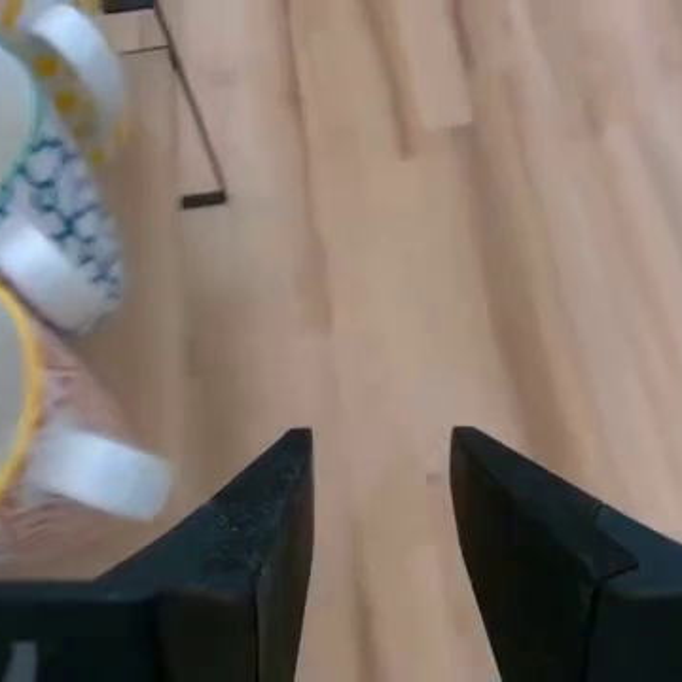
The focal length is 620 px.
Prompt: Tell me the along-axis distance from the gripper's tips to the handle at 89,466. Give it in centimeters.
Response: Close to 4.4 centimeters.

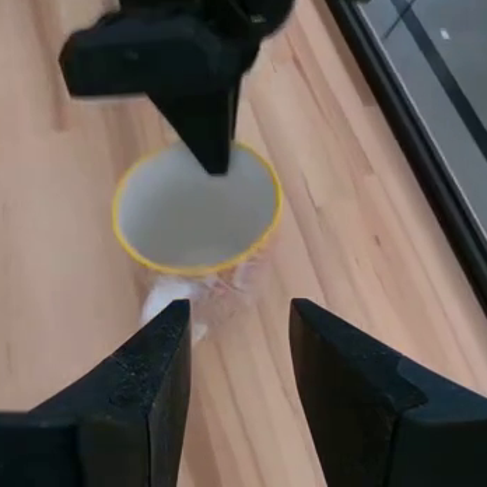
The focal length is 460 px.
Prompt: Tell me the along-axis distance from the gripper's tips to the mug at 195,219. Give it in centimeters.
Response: Close to 15.5 centimeters.

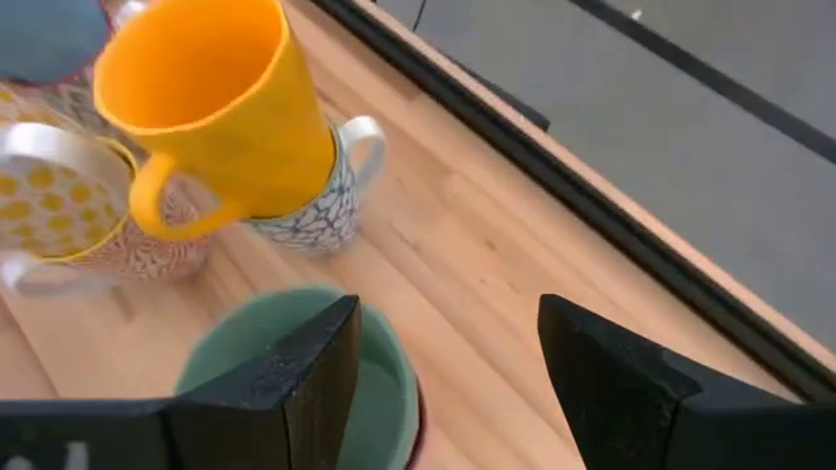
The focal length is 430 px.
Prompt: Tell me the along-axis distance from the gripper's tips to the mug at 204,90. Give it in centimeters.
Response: Close to 14.2 centimeters.

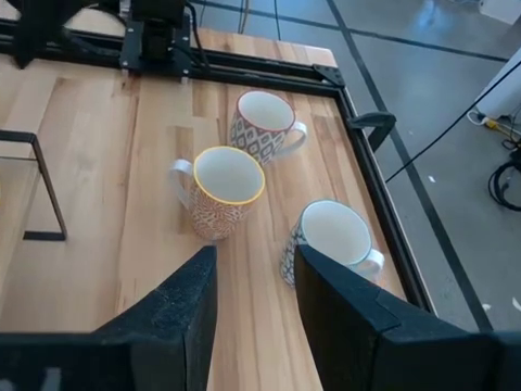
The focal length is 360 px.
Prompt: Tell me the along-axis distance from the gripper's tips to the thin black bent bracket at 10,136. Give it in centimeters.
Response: Close to 18.9 centimeters.

